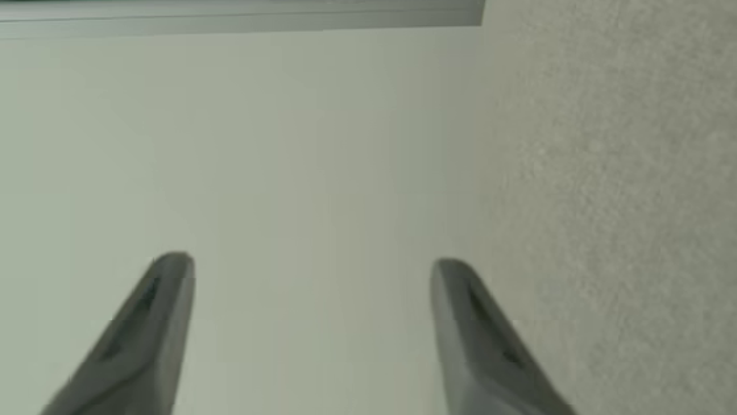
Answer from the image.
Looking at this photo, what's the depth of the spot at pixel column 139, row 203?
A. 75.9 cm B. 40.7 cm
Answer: A
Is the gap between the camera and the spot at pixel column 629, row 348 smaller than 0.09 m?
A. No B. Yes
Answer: A
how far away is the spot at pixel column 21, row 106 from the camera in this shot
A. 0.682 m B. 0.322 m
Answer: A
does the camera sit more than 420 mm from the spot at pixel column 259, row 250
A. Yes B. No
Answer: A
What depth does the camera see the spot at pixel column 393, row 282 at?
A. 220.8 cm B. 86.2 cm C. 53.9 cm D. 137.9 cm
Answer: B
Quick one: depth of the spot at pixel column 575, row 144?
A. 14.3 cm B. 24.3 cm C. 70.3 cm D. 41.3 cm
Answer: B
